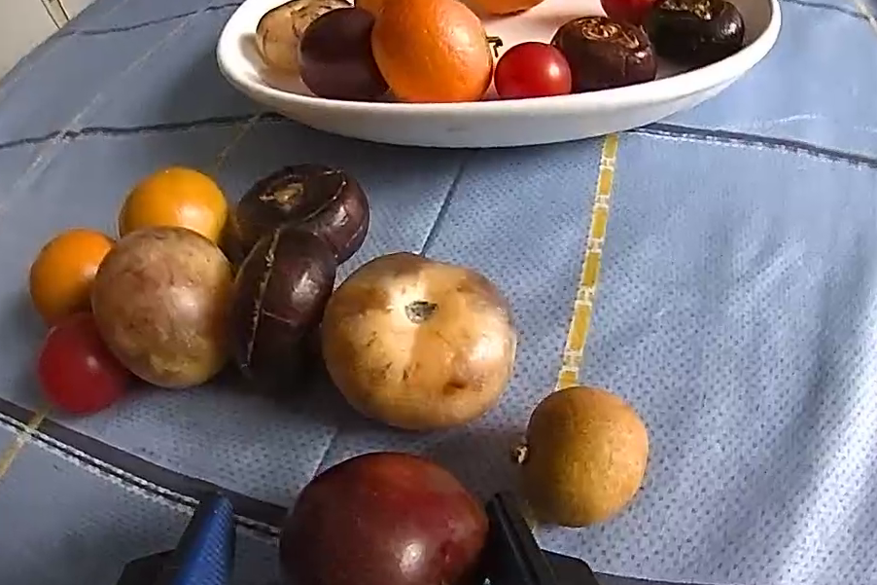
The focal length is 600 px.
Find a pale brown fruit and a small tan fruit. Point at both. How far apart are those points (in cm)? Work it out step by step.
Pale brown fruit: pixel (418, 341), depth ≈ 12.6 cm
Small tan fruit: pixel (583, 457), depth ≈ 10.7 cm
Gap across the image ≈ 3.7 cm
Depth gap = 12.6 - 10.7 = 1.9 cm
Total distance = √(gap across the image² + depth gap²) = √(3.7² + 1.9²) = 4.2 cm
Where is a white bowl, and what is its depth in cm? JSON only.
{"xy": [698, 86], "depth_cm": 14.5}
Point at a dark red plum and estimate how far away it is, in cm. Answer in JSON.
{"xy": [387, 548], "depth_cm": 9.5}
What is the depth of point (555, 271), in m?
0.16
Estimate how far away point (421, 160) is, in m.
0.21
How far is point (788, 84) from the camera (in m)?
0.19
